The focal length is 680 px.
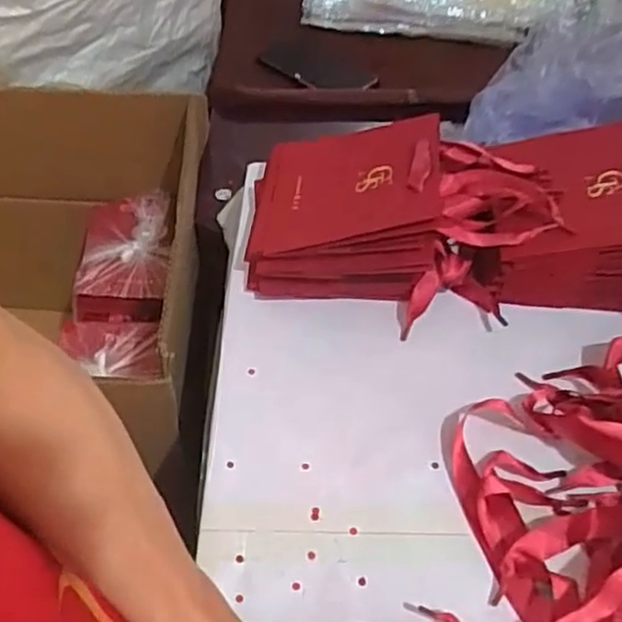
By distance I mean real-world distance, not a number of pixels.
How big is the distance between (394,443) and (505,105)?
14.57 inches

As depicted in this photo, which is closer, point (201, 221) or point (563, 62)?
point (563, 62)

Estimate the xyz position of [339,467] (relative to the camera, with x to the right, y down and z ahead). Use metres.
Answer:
(0.019, 0.111, 0.480)

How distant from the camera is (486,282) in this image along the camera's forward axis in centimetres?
56.9

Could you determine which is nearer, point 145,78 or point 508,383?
point 508,383

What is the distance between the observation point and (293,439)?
0.493 metres

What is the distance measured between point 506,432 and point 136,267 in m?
0.498

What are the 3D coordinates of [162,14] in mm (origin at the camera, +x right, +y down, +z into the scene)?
(-192, -380, 890)

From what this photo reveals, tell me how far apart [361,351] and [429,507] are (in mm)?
135

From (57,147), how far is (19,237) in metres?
0.182

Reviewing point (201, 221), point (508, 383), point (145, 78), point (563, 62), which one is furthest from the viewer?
point (145, 78)

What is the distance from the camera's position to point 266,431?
19.58 inches

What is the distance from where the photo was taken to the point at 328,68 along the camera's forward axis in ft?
3.637

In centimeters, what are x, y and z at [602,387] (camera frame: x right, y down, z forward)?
(21.2, 5.7, 51.9)

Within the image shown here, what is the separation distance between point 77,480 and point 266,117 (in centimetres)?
68.8

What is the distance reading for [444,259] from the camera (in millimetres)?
549

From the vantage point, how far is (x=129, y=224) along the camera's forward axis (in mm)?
880

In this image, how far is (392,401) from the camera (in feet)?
1.693

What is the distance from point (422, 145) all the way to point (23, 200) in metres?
0.576

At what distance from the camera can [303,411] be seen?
0.508m

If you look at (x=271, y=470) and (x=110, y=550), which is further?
(x=271, y=470)

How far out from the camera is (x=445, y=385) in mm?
524

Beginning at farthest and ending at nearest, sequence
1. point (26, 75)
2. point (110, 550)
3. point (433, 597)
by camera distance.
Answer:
point (26, 75)
point (433, 597)
point (110, 550)
